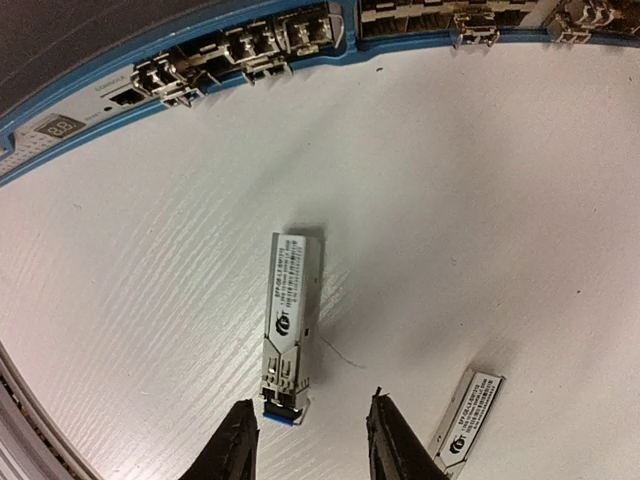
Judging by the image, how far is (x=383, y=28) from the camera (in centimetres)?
9.1

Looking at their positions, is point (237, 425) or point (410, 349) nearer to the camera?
point (237, 425)

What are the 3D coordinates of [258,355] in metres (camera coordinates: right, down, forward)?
(-0.019, 0.040, 0.115)

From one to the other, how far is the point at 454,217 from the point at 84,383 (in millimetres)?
172

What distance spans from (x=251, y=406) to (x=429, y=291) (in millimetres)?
65

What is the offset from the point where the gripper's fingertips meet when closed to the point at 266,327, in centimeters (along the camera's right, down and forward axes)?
(-1.4, -2.5, 1.3)

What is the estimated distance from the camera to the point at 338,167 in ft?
0.35

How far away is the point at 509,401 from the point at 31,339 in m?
0.22

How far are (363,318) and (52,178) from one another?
0.15 meters

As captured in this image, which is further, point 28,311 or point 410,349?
point 28,311

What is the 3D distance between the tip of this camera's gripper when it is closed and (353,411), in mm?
24

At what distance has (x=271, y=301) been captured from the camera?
0.11 metres

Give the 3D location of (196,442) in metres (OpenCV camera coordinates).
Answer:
(-0.049, 0.084, 0.121)

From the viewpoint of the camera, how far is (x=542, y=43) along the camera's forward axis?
0.10 m

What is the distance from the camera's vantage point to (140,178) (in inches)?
4.66

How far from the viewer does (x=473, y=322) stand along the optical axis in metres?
0.10

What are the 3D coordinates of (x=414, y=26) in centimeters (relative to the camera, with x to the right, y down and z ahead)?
(3.2, -6.7, 9.0)

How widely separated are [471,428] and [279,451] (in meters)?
0.07

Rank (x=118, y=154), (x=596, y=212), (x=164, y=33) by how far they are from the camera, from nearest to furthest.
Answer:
1. (x=164, y=33)
2. (x=596, y=212)
3. (x=118, y=154)

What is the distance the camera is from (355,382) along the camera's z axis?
0.11m

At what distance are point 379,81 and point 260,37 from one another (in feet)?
0.14

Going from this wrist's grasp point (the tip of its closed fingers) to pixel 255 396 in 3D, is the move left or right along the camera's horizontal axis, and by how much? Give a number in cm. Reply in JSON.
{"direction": "left", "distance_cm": 2.0}

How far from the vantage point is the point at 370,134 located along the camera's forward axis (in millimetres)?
106

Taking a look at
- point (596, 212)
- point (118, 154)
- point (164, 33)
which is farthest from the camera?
point (118, 154)

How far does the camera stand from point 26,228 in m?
0.13

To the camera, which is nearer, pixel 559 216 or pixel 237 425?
pixel 237 425

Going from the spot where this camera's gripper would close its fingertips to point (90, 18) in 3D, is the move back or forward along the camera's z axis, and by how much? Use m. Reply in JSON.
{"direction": "back", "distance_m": 0.018}
